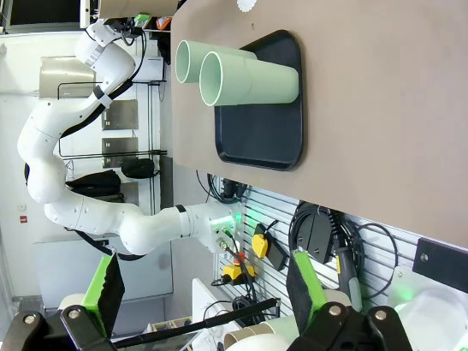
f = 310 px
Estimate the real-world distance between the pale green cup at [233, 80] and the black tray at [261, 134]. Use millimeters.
Roughly 217 millimeters
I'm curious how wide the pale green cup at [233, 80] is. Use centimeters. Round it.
Roughly 7 centimeters
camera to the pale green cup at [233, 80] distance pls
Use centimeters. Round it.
Roughly 44 centimeters
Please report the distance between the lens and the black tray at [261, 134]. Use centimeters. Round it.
Roughly 64 centimeters
